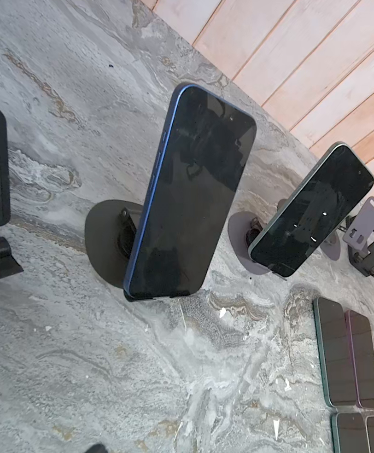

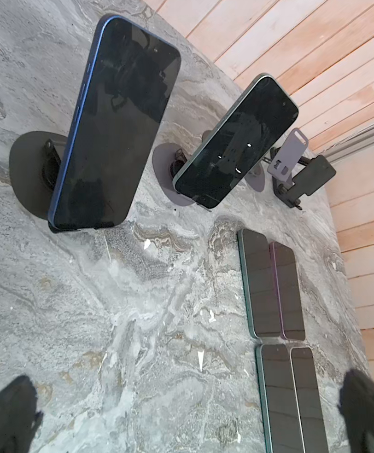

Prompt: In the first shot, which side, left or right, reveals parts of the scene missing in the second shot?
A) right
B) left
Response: B)

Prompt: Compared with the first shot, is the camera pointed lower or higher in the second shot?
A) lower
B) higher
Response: A)

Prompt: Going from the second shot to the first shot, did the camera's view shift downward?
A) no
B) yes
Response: A)

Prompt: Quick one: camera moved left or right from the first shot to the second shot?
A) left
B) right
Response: B)

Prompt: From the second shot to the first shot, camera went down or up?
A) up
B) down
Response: A)

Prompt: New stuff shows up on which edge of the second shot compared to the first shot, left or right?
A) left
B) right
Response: B)

